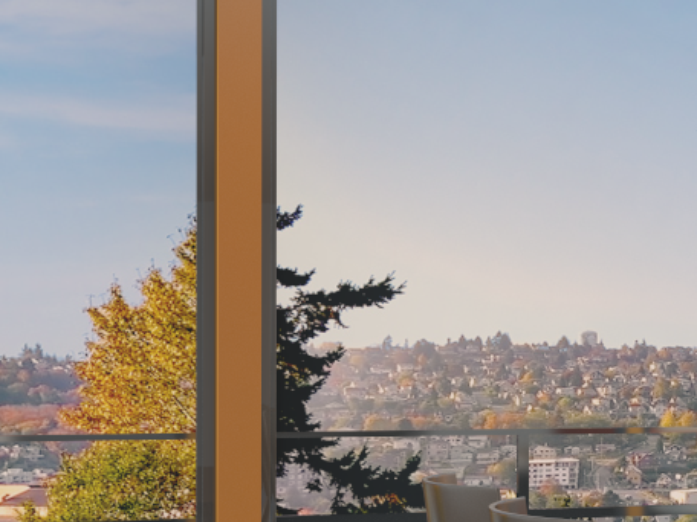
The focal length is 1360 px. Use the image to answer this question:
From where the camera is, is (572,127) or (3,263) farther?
(572,127)

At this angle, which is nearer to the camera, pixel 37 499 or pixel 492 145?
pixel 37 499

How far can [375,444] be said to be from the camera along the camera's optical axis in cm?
594

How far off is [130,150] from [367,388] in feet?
4.67

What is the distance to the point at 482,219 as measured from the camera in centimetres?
608

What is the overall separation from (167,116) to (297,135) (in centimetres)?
55

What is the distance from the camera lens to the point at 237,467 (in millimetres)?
5647

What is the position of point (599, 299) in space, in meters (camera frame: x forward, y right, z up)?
(6.14, 1.15, -0.18)

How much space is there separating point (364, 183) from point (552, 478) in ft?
5.16

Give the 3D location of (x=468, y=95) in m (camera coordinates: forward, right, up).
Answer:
(6.11, 0.54, 0.74)

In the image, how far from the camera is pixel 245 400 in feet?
18.6

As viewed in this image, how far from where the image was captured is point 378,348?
5.97 meters

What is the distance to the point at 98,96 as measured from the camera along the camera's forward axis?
5.87 metres

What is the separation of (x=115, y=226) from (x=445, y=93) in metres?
1.55

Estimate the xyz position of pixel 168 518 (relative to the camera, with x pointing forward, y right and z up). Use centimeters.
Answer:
(578, -76, -109)

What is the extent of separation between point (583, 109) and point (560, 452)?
158cm

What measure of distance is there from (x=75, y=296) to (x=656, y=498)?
8.97 ft

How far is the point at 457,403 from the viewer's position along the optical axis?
6.01 metres

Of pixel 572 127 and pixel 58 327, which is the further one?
pixel 572 127

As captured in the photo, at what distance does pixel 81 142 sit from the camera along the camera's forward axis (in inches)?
230

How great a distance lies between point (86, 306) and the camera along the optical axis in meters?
5.80
